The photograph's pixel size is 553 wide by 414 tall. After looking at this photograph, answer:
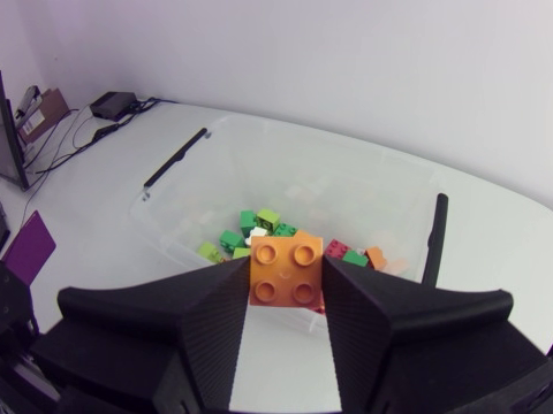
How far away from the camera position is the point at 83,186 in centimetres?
56.8

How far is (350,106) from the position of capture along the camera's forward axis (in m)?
0.51

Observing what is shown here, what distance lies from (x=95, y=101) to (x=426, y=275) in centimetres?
120.5

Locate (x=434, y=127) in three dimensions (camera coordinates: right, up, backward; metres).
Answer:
(0.313, 0.156, -0.433)

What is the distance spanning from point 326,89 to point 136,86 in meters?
0.75

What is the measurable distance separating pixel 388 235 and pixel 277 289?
255mm

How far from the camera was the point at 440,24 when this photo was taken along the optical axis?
0.28 m

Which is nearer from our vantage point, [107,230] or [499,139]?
[499,139]

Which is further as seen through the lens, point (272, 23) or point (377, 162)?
point (272, 23)

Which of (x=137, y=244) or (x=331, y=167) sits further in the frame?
(x=137, y=244)

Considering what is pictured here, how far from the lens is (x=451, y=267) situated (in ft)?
1.09

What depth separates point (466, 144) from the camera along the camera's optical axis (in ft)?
1.37

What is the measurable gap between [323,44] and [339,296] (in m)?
0.49

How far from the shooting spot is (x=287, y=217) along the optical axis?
1.291ft

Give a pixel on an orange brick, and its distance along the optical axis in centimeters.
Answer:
[285, 267], 10.4 centimeters

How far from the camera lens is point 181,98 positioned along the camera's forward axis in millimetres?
751

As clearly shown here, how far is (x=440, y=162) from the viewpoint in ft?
1.58

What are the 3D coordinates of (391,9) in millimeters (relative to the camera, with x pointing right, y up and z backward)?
(187, 326, -311)
